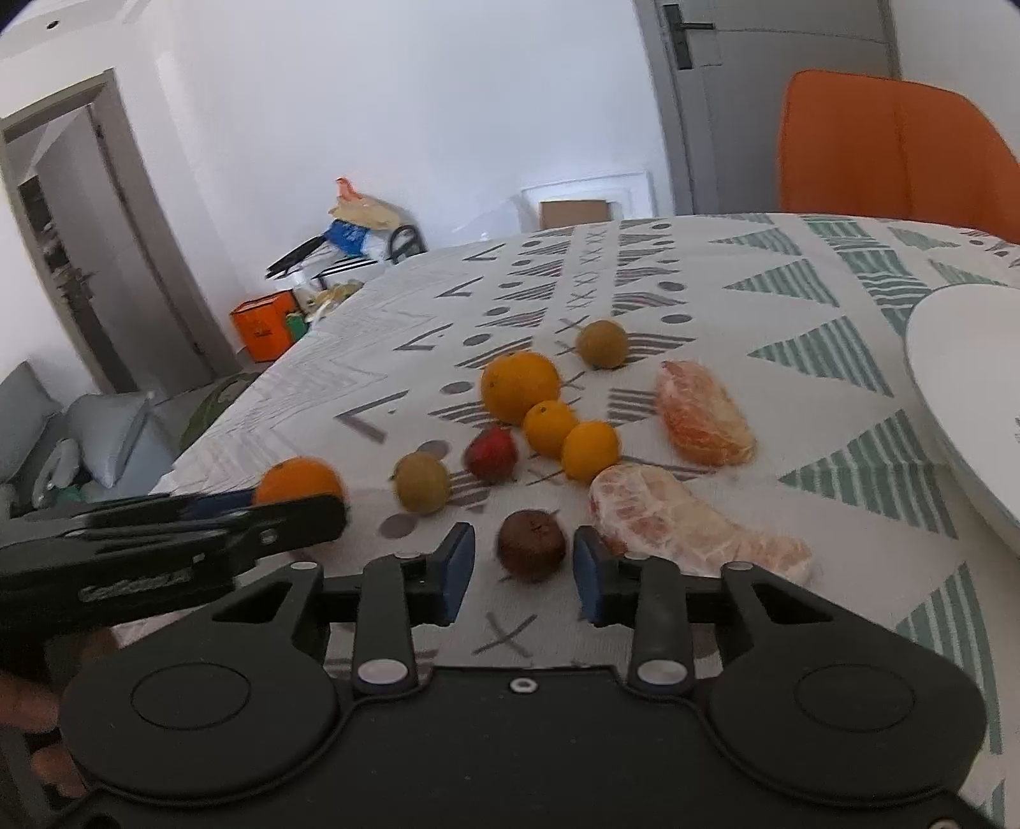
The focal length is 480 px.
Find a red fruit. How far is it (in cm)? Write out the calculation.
Position in the image: (490, 458)
Edge pixels: (475, 475), (513, 438)
Apparent size = sqrt((513 - 475)**2 + (475 - 438)**2) = 53 px
True size ~ 2.3 cm
Depth = focal length * true size / apparent size = 480 * 2.3 / 53 = 20.8 cm
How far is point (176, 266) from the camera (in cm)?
200.4
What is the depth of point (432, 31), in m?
1.235
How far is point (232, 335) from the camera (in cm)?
236.4
